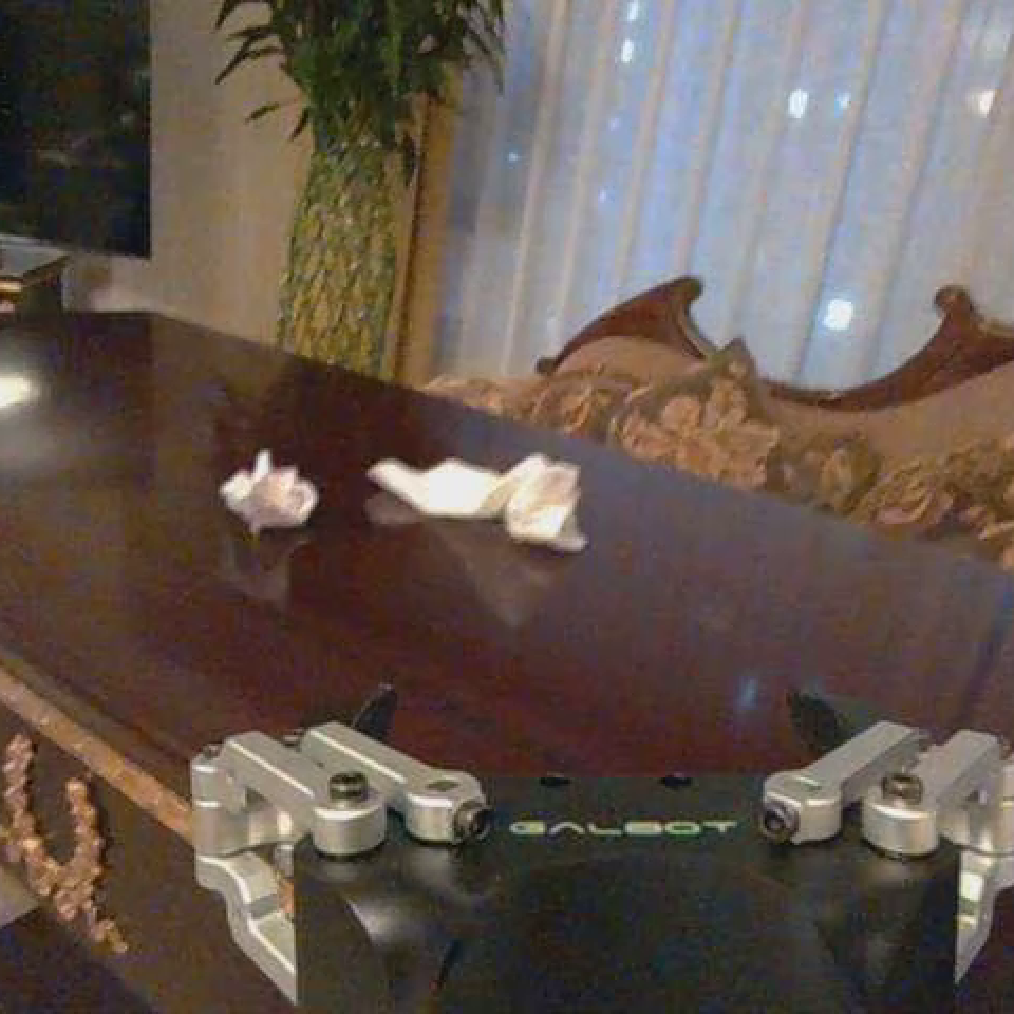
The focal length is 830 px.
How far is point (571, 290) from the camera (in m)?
2.744
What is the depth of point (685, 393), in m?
1.612
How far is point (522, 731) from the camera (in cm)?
28.4
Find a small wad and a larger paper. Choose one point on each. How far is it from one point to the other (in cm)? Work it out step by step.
Small wad: pixel (271, 493), depth ≈ 39.5 cm
Larger paper: pixel (484, 497), depth ≈ 44.2 cm
Offset across the image ≈ 9.8 cm
Depth offset = 44.2 - 39.5 = 4.7 cm
Straight-line distance = √(offset across the image² + depth offset²) = √(9.8² + 4.7²) = 10.9 cm
